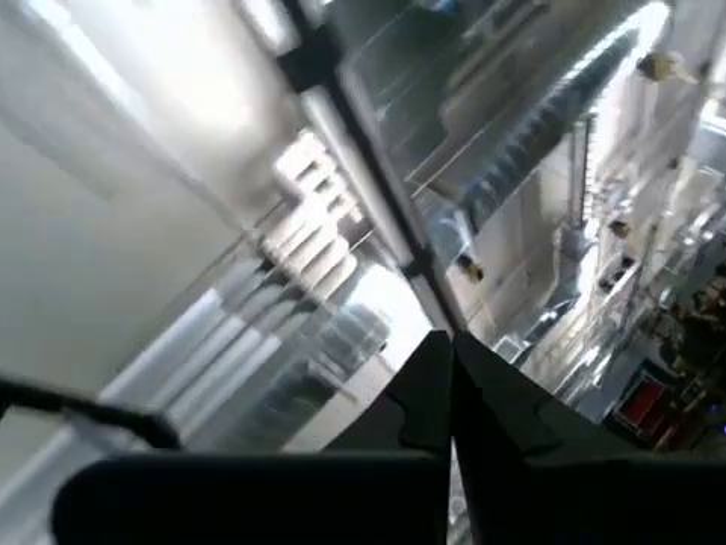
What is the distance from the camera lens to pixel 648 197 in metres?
4.346

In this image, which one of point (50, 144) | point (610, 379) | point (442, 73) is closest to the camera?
point (50, 144)

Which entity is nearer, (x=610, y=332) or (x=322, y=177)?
(x=322, y=177)

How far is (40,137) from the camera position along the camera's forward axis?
60.98 inches

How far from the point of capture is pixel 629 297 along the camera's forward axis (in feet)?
17.243

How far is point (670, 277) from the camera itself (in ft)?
16.543

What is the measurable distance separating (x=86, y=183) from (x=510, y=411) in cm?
192.4

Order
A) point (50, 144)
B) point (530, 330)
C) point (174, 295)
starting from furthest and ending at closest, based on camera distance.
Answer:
1. point (530, 330)
2. point (174, 295)
3. point (50, 144)

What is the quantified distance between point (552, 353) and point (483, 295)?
1.672 meters

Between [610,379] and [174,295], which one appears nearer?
[174,295]

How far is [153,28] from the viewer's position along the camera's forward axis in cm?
147.1

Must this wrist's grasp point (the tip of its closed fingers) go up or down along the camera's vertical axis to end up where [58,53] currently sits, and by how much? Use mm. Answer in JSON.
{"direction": "up", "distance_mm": 620}

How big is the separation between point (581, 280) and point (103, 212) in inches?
169.45

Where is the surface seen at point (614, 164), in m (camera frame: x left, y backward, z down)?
(-2.005, -3.717, -0.861)

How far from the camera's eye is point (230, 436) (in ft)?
9.717

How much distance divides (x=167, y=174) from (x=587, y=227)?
371.2 centimetres

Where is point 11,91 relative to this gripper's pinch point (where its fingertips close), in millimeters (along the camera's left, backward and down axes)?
(984, -1326, -516)

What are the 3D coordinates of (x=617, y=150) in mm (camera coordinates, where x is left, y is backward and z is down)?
(-1972, -3607, -942)

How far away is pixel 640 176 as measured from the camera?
401.1 centimetres

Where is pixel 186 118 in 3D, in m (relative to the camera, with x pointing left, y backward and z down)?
(0.588, -1.705, -0.518)

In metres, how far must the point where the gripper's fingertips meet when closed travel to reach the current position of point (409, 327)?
3.037

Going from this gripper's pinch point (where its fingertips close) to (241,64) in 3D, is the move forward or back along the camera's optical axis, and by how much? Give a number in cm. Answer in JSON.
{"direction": "forward", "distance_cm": 155.9}

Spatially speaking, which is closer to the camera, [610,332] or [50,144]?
[50,144]

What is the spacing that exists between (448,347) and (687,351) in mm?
5860

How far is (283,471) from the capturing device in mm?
35

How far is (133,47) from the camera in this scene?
1.481m

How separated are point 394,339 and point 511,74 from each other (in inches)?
66.82
